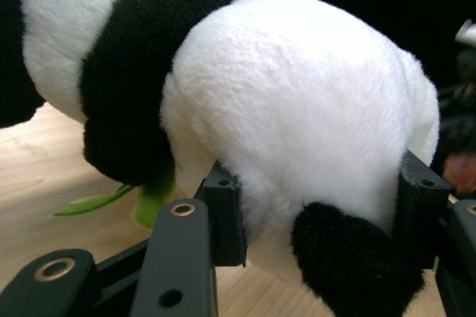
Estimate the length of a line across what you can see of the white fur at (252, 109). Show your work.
Real span ≈ 7.8 cm
Endpoints: (174, 63), (395, 194)
Apparent span = √((395 − 174)² + (194 − 63)²) = 257 px
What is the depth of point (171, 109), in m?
0.094
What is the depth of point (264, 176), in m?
0.084
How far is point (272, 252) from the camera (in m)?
0.089
